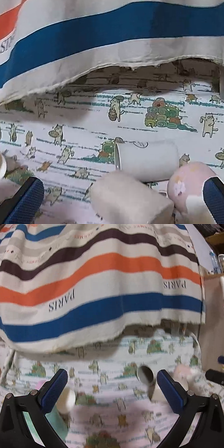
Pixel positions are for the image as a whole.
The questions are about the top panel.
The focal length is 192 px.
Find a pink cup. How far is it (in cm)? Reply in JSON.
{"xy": [190, 196], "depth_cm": 23.8}
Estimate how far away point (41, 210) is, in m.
0.280
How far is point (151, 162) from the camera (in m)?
0.325
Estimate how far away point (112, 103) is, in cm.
40.4
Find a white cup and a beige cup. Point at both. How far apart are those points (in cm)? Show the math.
White cup: pixel (146, 159), depth ≈ 32.4 cm
Beige cup: pixel (131, 207), depth ≈ 21.9 cm
Offset in the image plane ≈ 4.9 cm
Depth offset = 32.4 − 21.9 = 10.5 cm
Total distance = √(offset in the image plane² + depth offset²) = √(4.9² + 10.5²) = 11.6 cm
